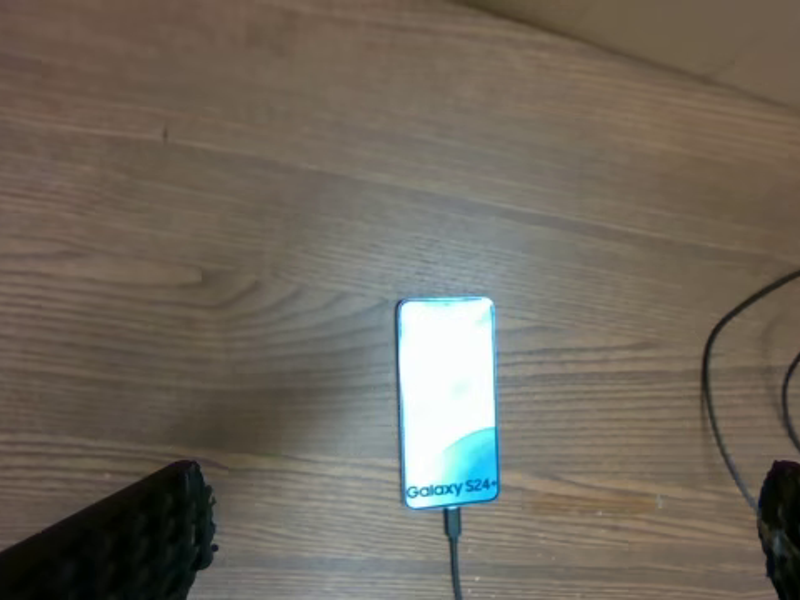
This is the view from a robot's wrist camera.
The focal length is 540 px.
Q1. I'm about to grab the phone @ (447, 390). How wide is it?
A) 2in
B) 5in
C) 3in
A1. C

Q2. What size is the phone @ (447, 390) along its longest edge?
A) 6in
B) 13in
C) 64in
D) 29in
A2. A

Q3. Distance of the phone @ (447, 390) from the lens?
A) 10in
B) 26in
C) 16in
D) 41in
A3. C

